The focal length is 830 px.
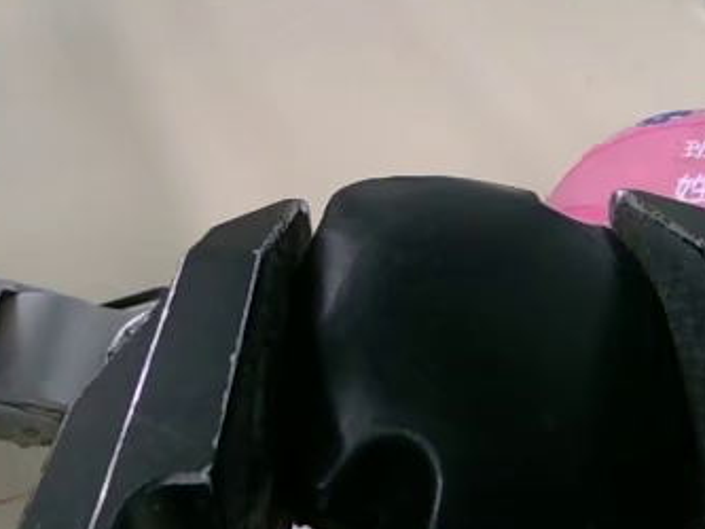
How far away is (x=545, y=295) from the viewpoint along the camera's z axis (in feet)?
0.26

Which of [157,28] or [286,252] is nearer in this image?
[286,252]

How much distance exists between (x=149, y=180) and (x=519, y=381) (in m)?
0.51

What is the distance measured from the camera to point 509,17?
2.243ft

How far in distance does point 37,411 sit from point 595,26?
53.6 cm

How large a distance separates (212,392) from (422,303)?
22mm

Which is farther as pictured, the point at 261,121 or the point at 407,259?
the point at 261,121

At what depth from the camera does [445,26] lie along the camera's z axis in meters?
0.68

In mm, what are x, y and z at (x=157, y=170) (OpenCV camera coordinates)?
(-131, -64, 563)

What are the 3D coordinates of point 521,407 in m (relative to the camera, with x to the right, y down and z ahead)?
(0.015, 0.012, 0.073)

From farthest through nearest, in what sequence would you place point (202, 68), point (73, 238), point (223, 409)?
point (202, 68) → point (73, 238) → point (223, 409)

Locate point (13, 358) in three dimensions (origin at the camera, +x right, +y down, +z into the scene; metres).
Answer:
(-0.131, 0.036, 0.333)

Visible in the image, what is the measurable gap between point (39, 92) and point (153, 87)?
0.279 feet

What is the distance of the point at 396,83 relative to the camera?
2.051ft

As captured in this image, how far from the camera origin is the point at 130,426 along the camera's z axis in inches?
2.50

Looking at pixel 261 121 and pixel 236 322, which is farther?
pixel 261 121

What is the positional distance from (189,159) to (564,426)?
0.52 m

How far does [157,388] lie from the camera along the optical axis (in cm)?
6.6

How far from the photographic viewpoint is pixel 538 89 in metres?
0.62

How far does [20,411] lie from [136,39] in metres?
0.42

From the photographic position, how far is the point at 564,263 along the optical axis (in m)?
0.08

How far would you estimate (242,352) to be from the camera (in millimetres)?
69

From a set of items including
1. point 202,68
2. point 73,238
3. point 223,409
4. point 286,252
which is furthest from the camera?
point 202,68
